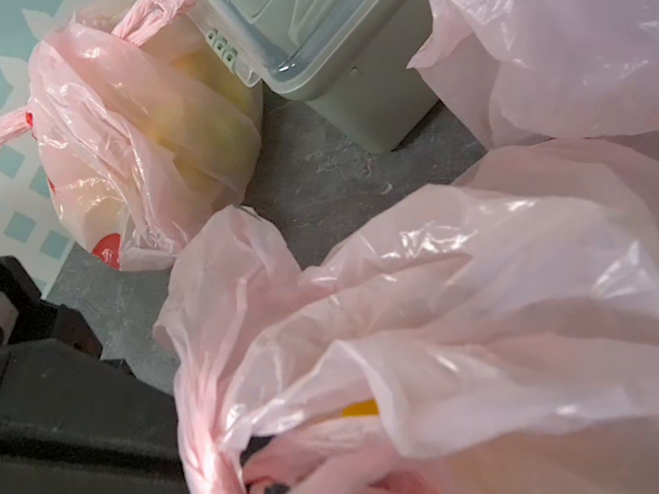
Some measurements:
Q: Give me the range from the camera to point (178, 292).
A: 132 mm or so.
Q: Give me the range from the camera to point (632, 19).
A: 219 mm or so.
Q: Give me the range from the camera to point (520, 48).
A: 229 mm or so.
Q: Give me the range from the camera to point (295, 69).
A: 329 mm or so.
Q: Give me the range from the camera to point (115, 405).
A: 118 mm or so.
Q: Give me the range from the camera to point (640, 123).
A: 242 mm or so.
